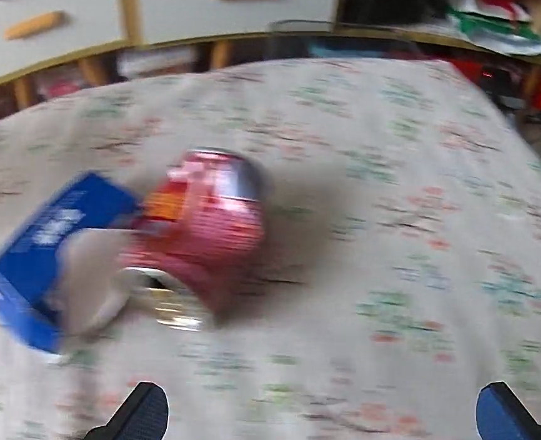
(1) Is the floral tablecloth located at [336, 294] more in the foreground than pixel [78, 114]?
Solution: yep
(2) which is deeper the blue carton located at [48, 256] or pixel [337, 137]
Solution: Pixel [337, 137] is further.
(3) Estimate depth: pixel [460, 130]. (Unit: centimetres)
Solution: About 29.3 centimetres.
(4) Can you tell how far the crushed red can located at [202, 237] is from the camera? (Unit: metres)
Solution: Estimated at 0.173 metres.
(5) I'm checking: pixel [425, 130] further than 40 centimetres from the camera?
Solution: nope
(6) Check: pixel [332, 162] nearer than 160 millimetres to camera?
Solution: nope
